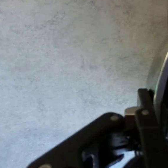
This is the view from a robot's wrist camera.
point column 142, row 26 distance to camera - 0.237 m
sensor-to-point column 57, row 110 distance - 0.241 m
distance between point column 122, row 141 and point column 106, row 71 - 0.130 m
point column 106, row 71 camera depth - 0.241 m
